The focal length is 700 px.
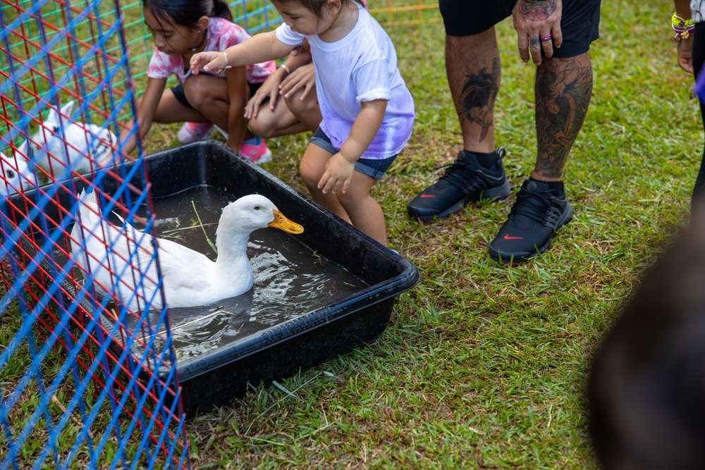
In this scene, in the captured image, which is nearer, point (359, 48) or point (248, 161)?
point (359, 48)

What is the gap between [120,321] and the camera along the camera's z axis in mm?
1524

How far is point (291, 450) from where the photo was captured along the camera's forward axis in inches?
74.3

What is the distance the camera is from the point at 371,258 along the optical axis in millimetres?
2318

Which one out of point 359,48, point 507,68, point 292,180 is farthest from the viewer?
point 507,68

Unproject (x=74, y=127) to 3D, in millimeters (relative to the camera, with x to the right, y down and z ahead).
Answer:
(-1323, -513, 3336)

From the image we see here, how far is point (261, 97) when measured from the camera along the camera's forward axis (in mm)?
3061

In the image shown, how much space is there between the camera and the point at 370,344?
2.24m

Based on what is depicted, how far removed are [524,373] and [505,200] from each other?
1.07 metres

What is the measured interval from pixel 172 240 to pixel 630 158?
2.06 meters

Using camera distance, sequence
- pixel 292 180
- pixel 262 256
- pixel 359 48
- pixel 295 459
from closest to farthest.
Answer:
pixel 295 459, pixel 359 48, pixel 262 256, pixel 292 180

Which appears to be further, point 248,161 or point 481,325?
point 248,161

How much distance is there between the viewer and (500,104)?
12.3 feet

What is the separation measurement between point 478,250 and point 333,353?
2.76 feet

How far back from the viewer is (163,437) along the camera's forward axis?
1.70 meters

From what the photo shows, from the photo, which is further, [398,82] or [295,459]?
[398,82]

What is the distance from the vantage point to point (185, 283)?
2248 millimetres

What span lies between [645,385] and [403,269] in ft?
4.46

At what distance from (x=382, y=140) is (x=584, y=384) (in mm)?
1058

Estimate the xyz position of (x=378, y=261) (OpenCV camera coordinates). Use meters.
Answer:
(0.09, 0.08, 2.28)

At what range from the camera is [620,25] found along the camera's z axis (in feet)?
14.8

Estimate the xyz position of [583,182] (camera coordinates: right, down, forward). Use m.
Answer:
(1.01, -0.23, 3.07)

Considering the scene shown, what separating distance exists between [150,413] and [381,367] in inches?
27.2
